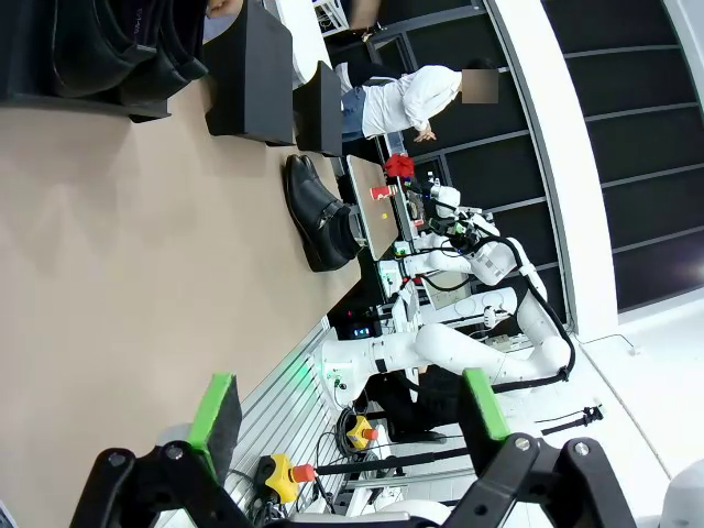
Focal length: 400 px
In this image, the depth of the spot at pixel (x=73, y=281) is roughly 0.298 metres.
Between the spot at pixel (x=668, y=439) and the spot at pixel (x=406, y=22), the object deeper in the scene is the spot at pixel (x=406, y=22).
The photo places the spot at pixel (x=363, y=343) at a depth of 1.161 metres.
Along the camera's viewing axis, the spot at pixel (x=201, y=352) is 0.461 metres out.
Along the camera's viewing axis, the spot at pixel (x=539, y=73) is 3.383 metres out.
The z-distance from the camera to the spot at pixel (x=296, y=270) is 0.804 metres.
The vector from the spot at pixel (x=363, y=343) to the spot at pixel (x=73, y=281) has a length of 0.932 metres.
Taking depth into account, the spot at pixel (x=539, y=73) and the spot at pixel (x=296, y=270) are 3.827 metres apart.
